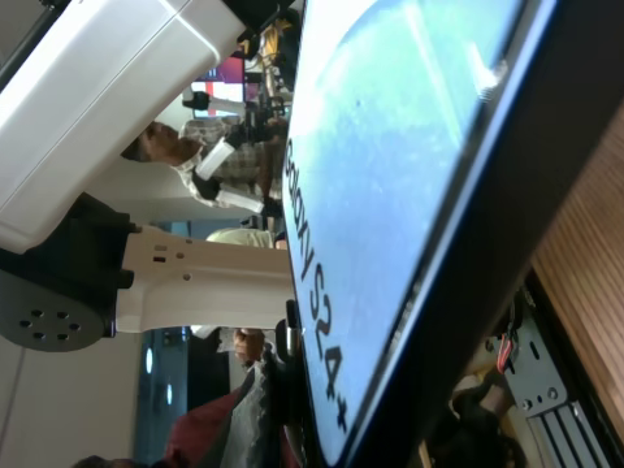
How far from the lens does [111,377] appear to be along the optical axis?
3.838 m

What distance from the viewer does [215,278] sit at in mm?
294

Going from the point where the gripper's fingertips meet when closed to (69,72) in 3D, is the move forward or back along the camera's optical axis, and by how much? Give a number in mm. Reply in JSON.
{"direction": "forward", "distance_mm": 83}

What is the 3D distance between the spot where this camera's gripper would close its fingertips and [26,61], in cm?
18.6

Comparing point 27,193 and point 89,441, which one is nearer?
point 27,193

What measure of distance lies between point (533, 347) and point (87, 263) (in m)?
0.359

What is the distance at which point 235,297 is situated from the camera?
305mm

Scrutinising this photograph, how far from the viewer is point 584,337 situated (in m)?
0.343

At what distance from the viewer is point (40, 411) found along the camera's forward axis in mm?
3546

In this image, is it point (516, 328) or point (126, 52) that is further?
point (516, 328)

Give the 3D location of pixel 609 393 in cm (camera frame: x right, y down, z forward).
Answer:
(22.5, 12.1, 32.3)

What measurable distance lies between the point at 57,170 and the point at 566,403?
39.3 cm

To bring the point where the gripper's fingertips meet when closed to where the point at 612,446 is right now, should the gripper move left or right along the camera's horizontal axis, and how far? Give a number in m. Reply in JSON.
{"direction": "right", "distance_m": 0.225}

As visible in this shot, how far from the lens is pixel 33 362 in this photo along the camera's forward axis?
3.717m

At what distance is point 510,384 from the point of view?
1.297 feet

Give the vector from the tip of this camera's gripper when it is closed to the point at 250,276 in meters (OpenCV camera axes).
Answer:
(-0.042, -0.004, 0.208)

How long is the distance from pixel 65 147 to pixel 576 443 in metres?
0.409

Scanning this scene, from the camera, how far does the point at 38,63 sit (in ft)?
0.582

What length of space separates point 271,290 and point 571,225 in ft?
0.832

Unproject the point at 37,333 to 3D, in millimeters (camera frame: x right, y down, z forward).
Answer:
(-175, 63, 264)

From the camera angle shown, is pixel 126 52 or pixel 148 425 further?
pixel 148 425

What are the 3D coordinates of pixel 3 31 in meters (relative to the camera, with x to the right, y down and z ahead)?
(-2.700, -1.767, 3.585)

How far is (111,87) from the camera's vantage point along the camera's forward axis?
186mm

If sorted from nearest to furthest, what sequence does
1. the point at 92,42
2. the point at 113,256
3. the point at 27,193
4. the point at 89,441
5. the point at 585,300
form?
the point at 92,42, the point at 27,193, the point at 113,256, the point at 585,300, the point at 89,441

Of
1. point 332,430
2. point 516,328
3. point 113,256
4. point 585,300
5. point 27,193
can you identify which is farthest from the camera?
point 516,328

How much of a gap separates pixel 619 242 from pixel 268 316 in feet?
0.868

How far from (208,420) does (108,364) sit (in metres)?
2.619
